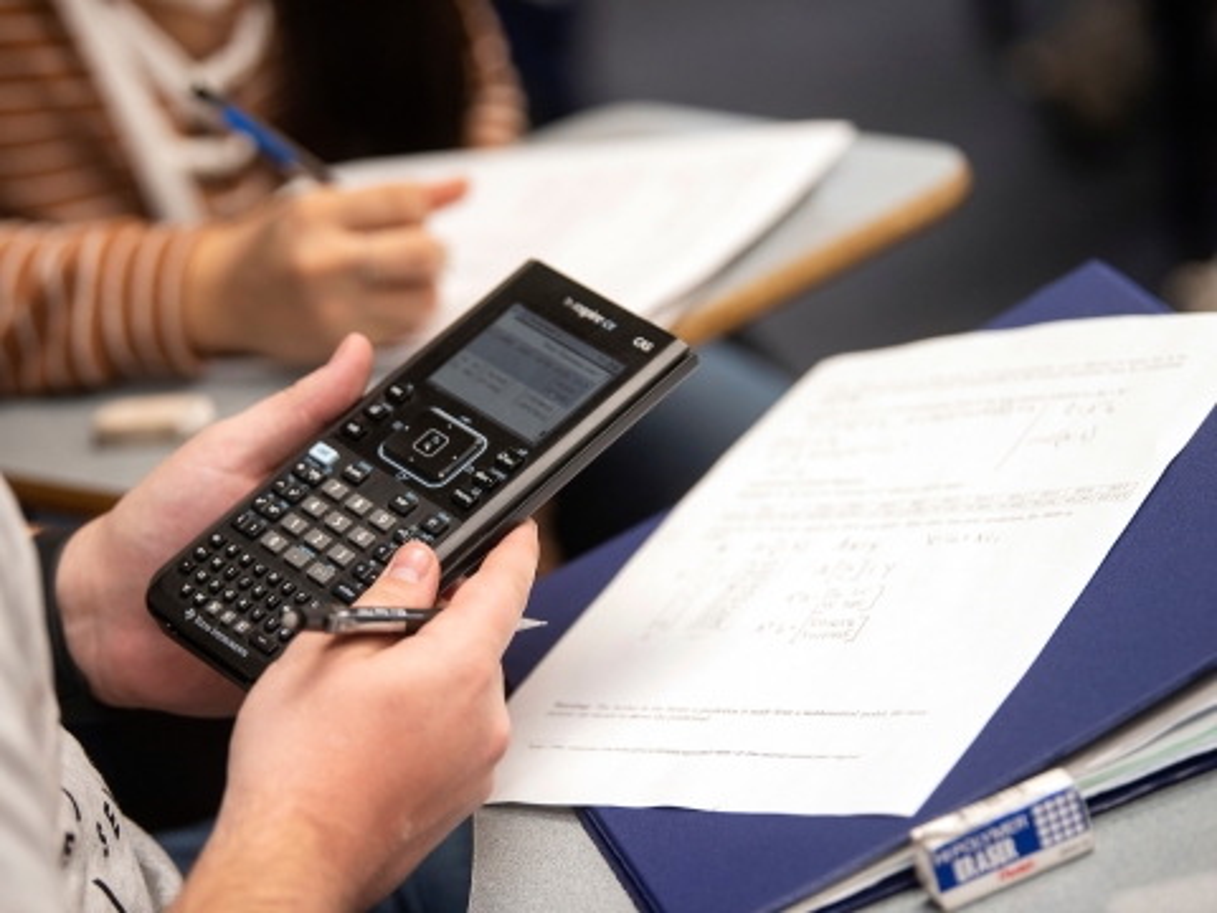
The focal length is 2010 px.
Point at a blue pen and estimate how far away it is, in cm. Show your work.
Position in the image: (267, 138)
Endpoints: (191, 87), (333, 181)
Apparent span = √((333 − 191)² + (181 − 87)²) = 170 px
Physical span ≈ 8.4 cm
Depth = focal length × physical span / apparent span = 2010 × 8.4 / 170 = 99.3 cm
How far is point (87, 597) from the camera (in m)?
0.77
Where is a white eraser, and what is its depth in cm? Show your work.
Position in the image: (153, 417)
Endpoints: (95, 424), (214, 409)
Apparent span = √((214 − 95)² + (424 − 409)²) = 120 px
Physical span ≈ 5.5 cm
Depth = focal length × physical span / apparent span = 2010 × 5.5 / 120 = 92.1 cm
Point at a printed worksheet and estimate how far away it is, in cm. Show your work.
Position in the image: (612, 209)
Endpoints: (348, 183), (835, 163)
Apparent span = √((835 − 348)² + (183 − 163)²) = 487 px
Physical span ≈ 24.4 cm
Depth = focal length × physical span / apparent span = 2010 × 24.4 / 487 = 100.7 cm
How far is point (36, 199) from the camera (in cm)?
108.3
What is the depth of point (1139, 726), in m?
0.60
